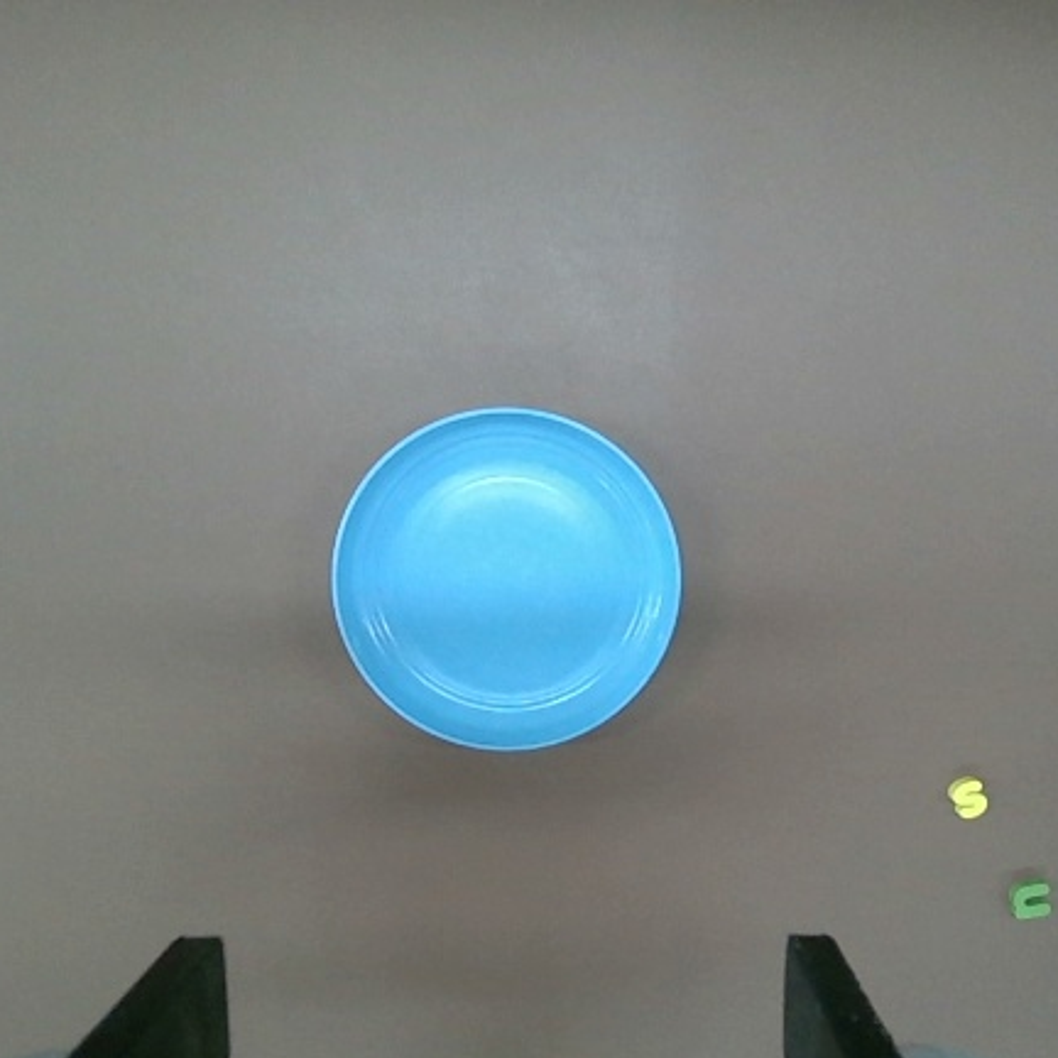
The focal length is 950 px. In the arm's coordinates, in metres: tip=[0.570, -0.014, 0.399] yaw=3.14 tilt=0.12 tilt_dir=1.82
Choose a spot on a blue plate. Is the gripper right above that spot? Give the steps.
Blue plate: at (503, 557)
Spot straight below the gripper: (528, 563)
Offset right in the picture: about -0.015 m
Offset up in the picture: about 0.004 m
Picture right, in the arm's axes = (cos(yaw), sin(yaw)) = (cos(3.14), sin(3.14)) = (-1.000, 0.002)
Picture up, in the arm's axes = (-sin(yaw), cos(yaw)) = (-0.002, -1.000)
Move = offset right * picture right + offset up * picture up = -0.015 * (-1.000, 0.002) + 0.004 * (-0.002, -1.000) = (0.015, -0.004) m
New position = tip + move = (0.570, -0.014) + (0.015, -0.004) = (0.585, -0.018) m
Distance to move = sqrt(0.015^2 + (-0.004)^2) = 0.016 m
Lined up (within 0.02 m)? 0.016 < 0.02, so yes
